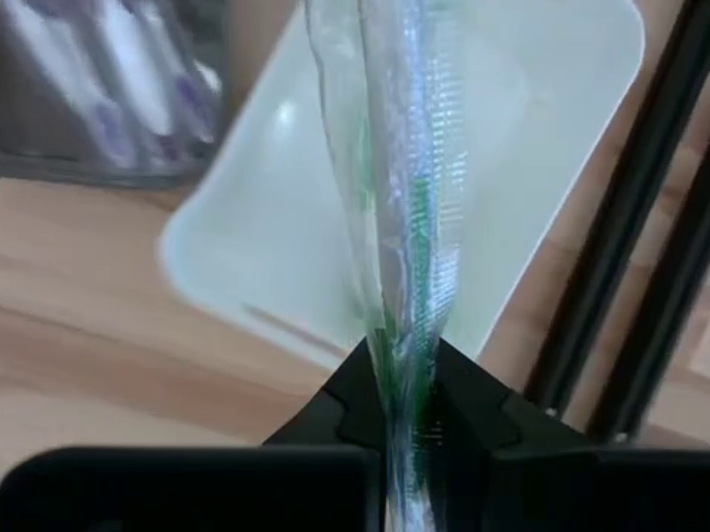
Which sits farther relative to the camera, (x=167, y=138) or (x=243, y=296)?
(x=243, y=296)

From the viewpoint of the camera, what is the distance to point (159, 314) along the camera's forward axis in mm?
263

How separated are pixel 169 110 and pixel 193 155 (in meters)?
0.021

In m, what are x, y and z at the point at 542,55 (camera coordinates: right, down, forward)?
(0.089, -0.100, 0.227)

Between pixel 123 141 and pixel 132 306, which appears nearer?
pixel 123 141

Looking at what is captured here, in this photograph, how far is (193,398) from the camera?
273 millimetres

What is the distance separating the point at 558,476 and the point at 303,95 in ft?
0.812

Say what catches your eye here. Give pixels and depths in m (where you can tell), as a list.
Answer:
- black rail (638, 222): 0.290 m
- pale green tray (543, 120): 0.226 m
- green toothbrush (392, 192)

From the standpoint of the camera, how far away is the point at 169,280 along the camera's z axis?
26.2cm

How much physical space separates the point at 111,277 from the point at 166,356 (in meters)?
0.053

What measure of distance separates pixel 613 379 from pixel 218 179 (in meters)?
0.269

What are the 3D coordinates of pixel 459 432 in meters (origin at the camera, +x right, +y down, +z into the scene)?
(0.015, 0.024, 0.068)

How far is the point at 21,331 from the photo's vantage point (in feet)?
0.833

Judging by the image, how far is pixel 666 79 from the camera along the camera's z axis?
283mm

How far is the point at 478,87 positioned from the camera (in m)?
0.251

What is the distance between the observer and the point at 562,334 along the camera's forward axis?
11.57 inches

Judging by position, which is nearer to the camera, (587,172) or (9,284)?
(9,284)

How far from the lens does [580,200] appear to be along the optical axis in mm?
292
